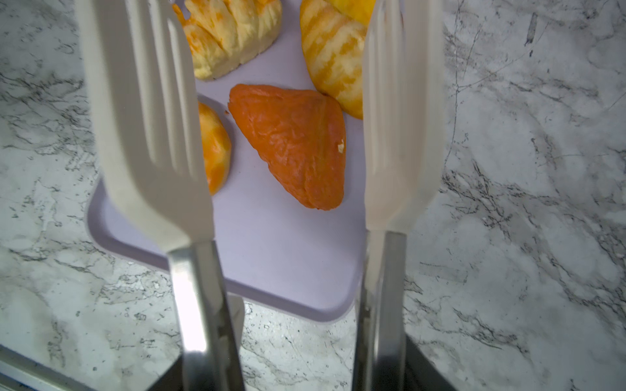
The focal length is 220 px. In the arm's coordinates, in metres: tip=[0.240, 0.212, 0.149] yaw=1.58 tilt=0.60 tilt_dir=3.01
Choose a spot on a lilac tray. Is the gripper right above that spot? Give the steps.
Lilac tray: at (292, 250)
Spot straight below the gripper: (289, 256)
Offset right in the picture ≈ 0.003 m
Offset up in the picture ≈ 0.006 m
Picture right, in the arm's axes = (cos(yaw), sin(yaw)) = (cos(1.58), sin(1.58)) = (-0.009, 1.000)
Picture up, in the arm's axes = (-sin(yaw), cos(yaw)) = (-1.000, -0.009)
Move = offset right * picture right + offset up * picture up = 0.003 * (-0.009, 1.000) + 0.006 * (-1.000, -0.009) = (-0.006, 0.003) m
Goal = tip + move = (0.240, 0.212) + (-0.006, 0.003) = (0.234, 0.215) m
Distance to move = sqrt((-0.006)^2 + 0.003^2) = 0.007 m
Lined up (within 0.02 m)? 0.007 < 0.02, so yes
